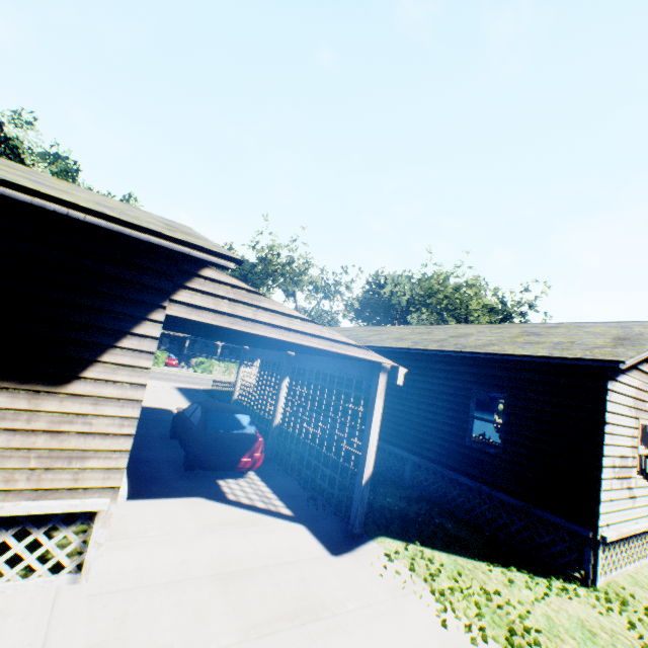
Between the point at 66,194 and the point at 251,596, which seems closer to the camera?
the point at 66,194

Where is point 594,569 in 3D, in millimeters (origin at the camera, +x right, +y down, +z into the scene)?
(5518, 5003, 6602)

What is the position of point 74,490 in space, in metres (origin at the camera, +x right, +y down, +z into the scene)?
(-3.25, 2.17, 4.22)

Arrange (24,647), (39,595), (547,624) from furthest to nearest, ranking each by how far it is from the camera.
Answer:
(547,624), (39,595), (24,647)

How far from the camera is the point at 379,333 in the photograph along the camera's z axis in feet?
53.3

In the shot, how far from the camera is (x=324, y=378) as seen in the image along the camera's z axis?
16297 mm

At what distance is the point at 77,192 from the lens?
17.6 ft

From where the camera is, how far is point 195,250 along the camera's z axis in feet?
12.8

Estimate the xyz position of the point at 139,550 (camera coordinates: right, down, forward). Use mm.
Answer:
(-2927, 3585, 5133)

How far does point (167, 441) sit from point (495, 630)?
9.85m

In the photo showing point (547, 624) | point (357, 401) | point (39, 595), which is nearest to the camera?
point (39, 595)

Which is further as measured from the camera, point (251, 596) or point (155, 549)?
point (155, 549)

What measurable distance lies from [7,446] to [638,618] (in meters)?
10.3

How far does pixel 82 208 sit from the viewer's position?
3.27m

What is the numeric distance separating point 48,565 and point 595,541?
9580 millimetres

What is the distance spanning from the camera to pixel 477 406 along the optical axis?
1973 centimetres

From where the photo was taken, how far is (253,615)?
4273 mm

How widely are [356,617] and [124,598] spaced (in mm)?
3119

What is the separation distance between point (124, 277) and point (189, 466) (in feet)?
19.6

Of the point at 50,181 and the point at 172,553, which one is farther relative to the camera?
the point at 50,181

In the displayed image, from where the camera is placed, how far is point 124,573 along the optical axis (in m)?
4.58

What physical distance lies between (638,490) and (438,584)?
20.0 feet

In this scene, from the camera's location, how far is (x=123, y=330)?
14.9ft
